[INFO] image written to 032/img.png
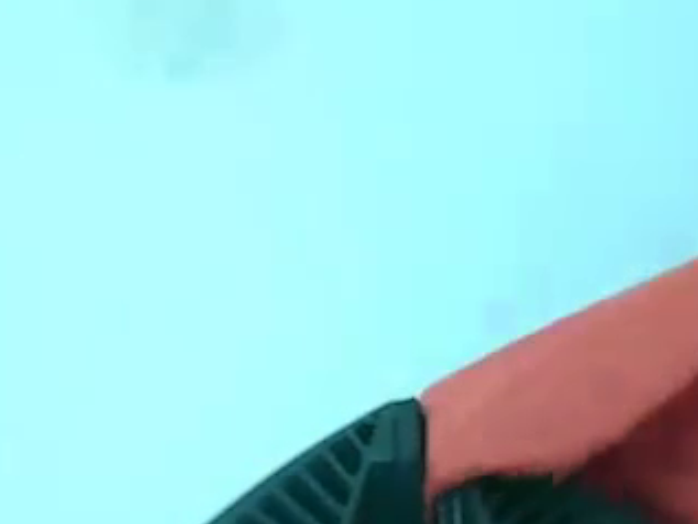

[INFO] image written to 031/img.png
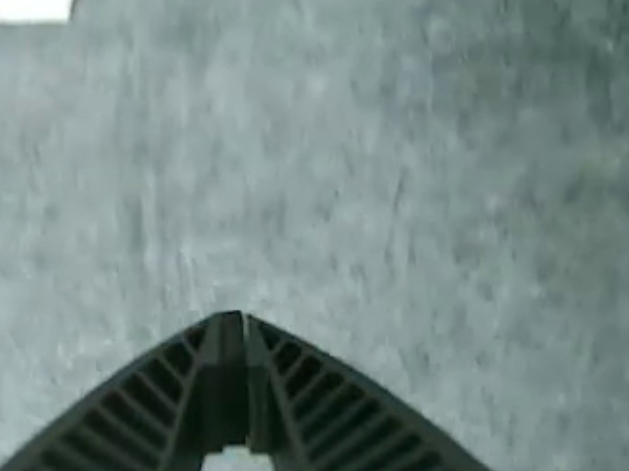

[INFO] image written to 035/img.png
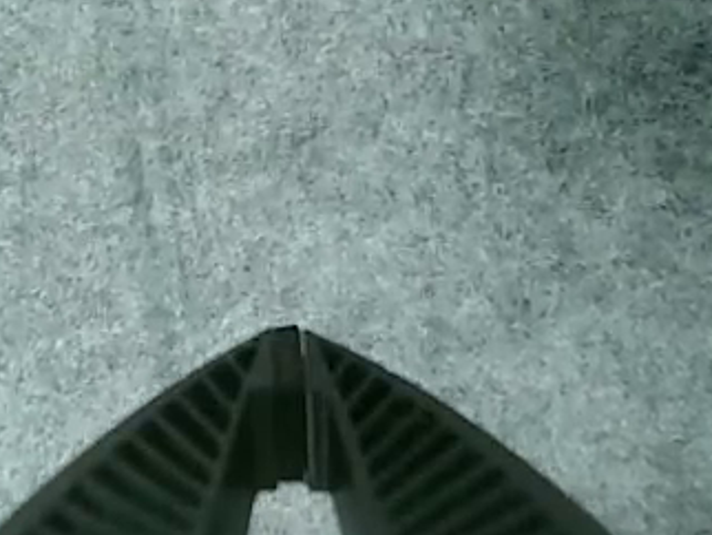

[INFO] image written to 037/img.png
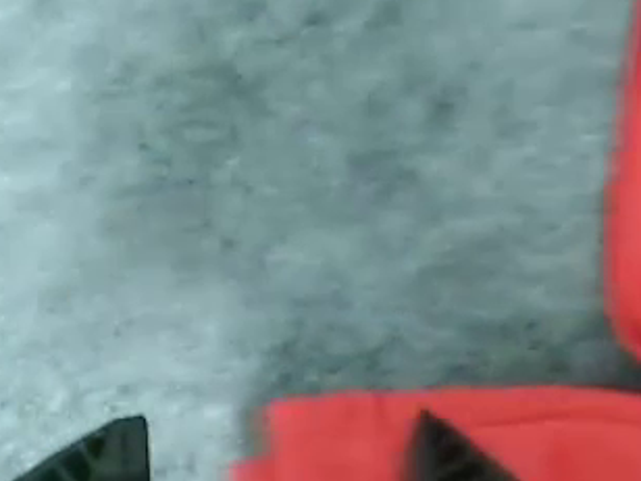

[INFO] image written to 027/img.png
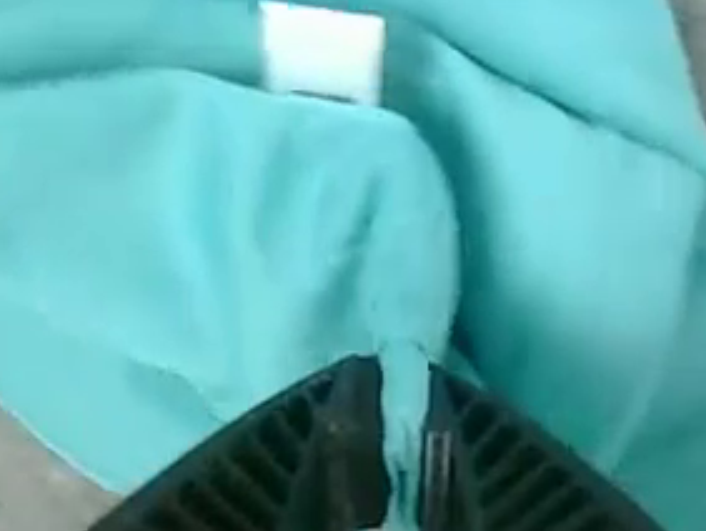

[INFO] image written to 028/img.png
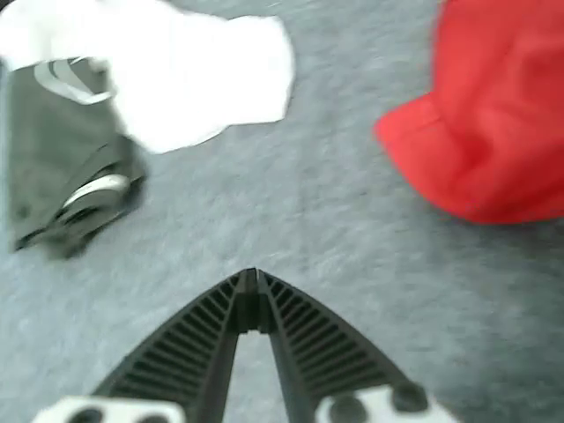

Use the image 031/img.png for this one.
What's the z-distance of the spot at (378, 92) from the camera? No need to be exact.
Maybe 10 in.

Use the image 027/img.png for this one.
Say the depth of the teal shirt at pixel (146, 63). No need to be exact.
Its depth is about 6 in.

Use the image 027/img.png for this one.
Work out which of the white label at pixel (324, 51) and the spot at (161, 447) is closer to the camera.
Looks like the white label at pixel (324, 51).

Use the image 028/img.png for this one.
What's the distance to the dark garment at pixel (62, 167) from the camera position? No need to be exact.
It's roughly 14 in from the lens.

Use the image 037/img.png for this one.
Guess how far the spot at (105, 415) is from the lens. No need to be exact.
The camera is 6 in from the spot at (105, 415).

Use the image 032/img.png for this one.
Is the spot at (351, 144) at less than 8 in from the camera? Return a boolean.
false

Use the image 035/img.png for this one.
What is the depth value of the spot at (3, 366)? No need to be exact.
It's 10 in away.

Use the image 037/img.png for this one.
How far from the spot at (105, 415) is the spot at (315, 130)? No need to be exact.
I'd say 2 in.

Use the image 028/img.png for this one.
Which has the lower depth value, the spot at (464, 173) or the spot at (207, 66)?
The spot at (464, 173).

